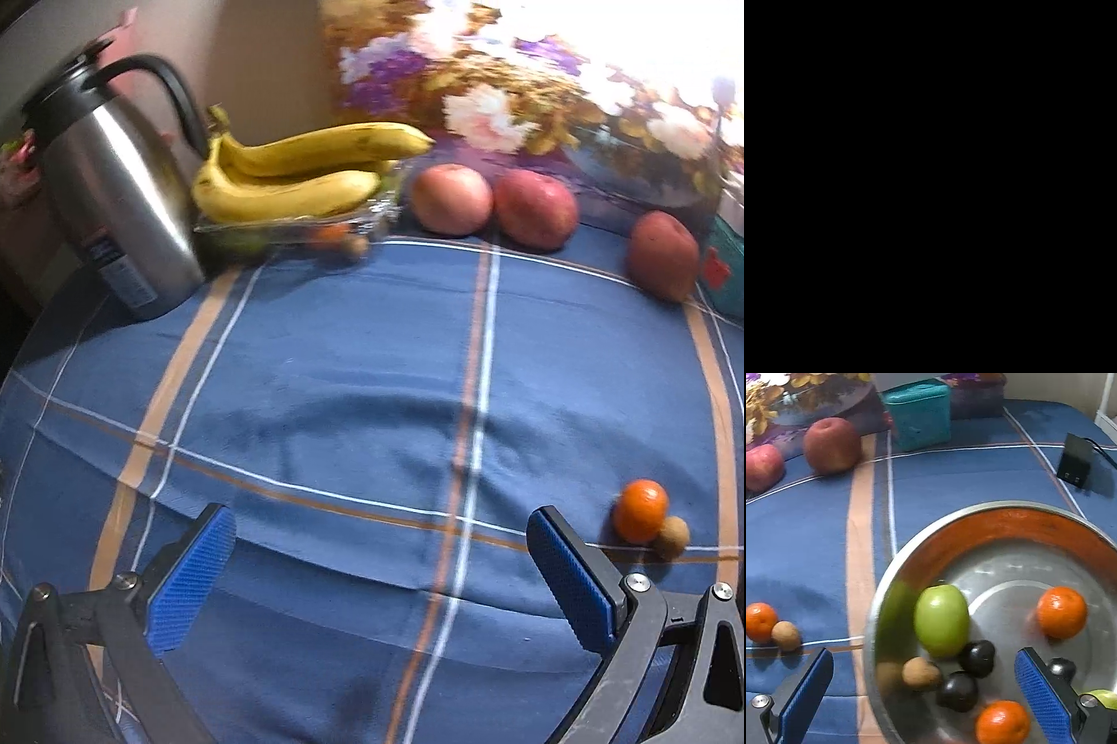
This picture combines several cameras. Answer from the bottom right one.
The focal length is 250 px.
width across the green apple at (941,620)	0.039m
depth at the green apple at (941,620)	0.158m
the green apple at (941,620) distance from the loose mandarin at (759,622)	0.158m
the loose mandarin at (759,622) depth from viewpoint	0.183m
